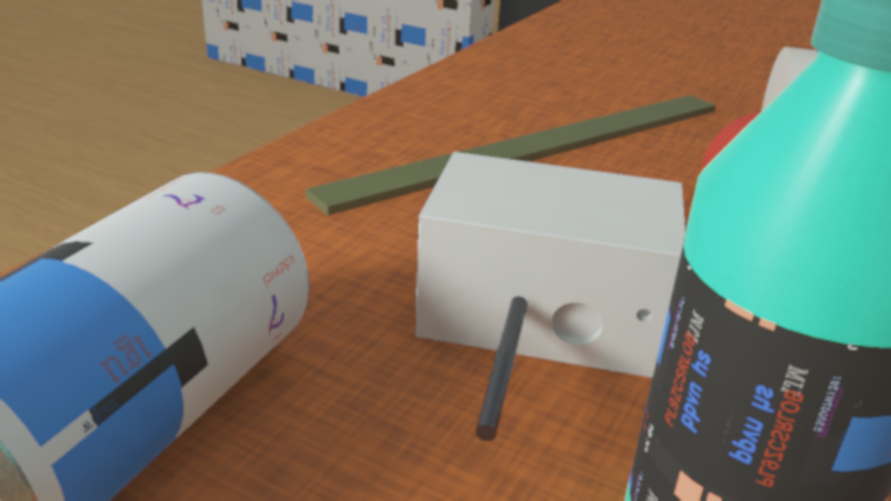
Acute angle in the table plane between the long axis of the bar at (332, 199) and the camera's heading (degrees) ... 52 degrees
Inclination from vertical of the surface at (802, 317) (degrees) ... 0 degrees
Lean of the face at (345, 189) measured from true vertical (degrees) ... 90 degrees
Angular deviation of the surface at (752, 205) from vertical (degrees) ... 30 degrees
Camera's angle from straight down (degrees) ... 60 degrees
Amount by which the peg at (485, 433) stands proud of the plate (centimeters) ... 7 cm
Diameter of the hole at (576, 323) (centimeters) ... 2 cm
